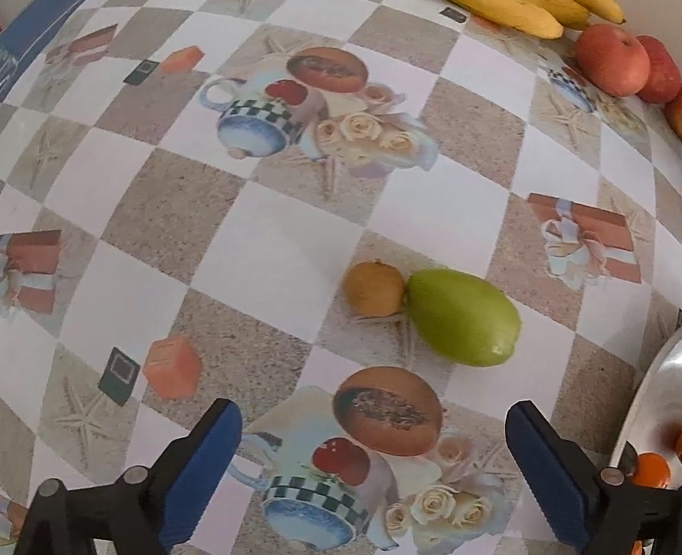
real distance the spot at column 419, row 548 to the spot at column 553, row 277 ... 16.5 centimetres.
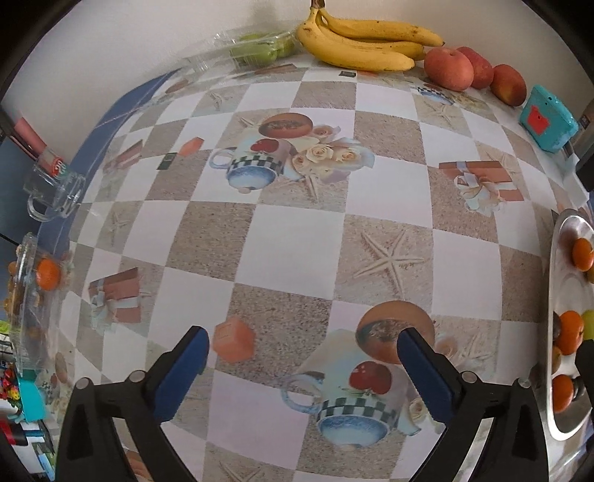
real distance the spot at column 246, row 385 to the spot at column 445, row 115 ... 31.7 centimetres.
